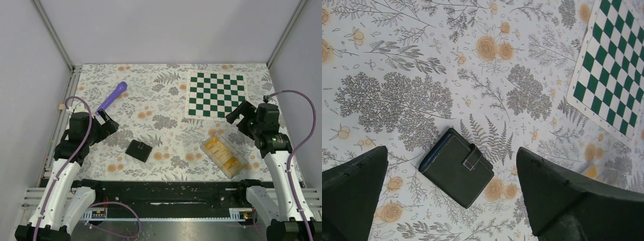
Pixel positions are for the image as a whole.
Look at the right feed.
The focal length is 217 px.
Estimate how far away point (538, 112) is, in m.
0.41
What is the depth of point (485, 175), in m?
0.34
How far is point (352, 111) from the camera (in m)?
0.26
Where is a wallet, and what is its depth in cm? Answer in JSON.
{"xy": [457, 167], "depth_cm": 31.2}
